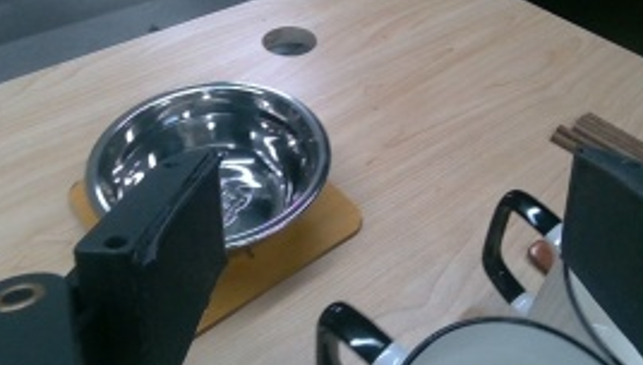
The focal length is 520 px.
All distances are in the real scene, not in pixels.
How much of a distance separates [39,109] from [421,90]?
0.977ft

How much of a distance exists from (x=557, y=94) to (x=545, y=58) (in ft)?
0.18

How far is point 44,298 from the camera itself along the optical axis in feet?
0.21

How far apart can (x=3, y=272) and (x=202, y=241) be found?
0.27 m

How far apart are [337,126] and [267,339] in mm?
173

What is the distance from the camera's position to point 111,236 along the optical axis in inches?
2.79

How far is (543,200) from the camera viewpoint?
344 millimetres

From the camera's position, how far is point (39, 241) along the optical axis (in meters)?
0.32

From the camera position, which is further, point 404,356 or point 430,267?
point 430,267

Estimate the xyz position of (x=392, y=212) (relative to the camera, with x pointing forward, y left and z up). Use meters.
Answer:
(0.336, -0.046, -0.019)

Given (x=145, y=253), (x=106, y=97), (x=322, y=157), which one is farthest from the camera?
(x=106, y=97)

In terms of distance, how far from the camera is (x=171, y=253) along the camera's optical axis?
0.08 m

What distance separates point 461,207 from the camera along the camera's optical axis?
1.111 feet

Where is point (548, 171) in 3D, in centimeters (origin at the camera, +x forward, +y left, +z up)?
(36.2, -16.1, 0.8)

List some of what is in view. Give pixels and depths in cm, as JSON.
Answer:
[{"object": "tan square coaster", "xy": [313, 234], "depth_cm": 31.9}]

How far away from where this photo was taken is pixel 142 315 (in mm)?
70

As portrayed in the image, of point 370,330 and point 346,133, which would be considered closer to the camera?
point 370,330

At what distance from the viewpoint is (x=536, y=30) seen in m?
0.49
